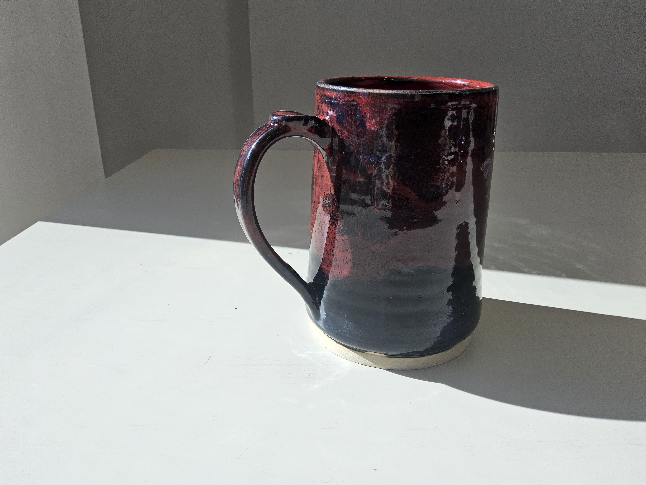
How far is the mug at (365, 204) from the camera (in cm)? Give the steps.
Opposite edges: (365, 75), (365, 364)
True size ≈ 13.9 cm
Size in the image = 364 - 75 = 289 px
Focal length ≈ 430 px
Depth = focal length × true size / size in the image = 430 × 13.9 / 289 = 20.7 cm
